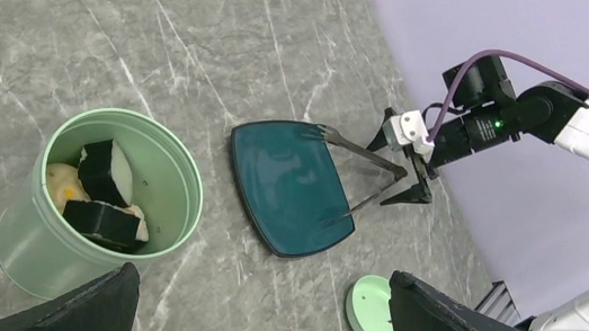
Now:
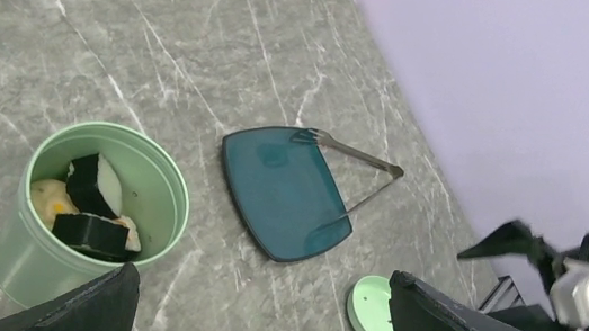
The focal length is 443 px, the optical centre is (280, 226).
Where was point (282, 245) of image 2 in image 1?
[285, 241]
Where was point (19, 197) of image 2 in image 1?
[34, 182]
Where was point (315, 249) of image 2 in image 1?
[318, 246]
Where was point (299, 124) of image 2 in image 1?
[306, 119]
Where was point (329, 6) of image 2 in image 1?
[341, 0]
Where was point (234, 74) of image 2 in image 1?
[245, 65]
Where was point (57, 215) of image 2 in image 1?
[68, 201]
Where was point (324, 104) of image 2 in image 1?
[333, 99]
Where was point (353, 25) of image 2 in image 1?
[364, 21]
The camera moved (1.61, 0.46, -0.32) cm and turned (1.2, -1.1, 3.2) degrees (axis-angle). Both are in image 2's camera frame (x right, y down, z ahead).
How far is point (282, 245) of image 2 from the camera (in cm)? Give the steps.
In image 1: (285, 241)
Lens distortion: small
Without the rotation = (285, 241) rotated by (-1.2, 1.1, -3.2) degrees = (295, 250)
Shift in x = 295 − 282 = 13 px
Pixels from centre = 295 − 280 = 15 px
Depth = (focal length × move right − pixels from centre × move ahead) / shift = (443 × 1.61 − 15 × (-0.32)) / 13 = (713.23 − (-4.8)) / 13 = 718.03 / 13 = 55.2 cm
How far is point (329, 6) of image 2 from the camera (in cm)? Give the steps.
In image 1: (341, 0)
Lens distortion: small
Without the rotation = (341, 0) rotated by (-1.2, 1.1, -3.2) degrees = (337, 8)
Shift in x = 337 − 329 = 8 px, too small to triangulate
Estimated depth ≈ 87.5 cm
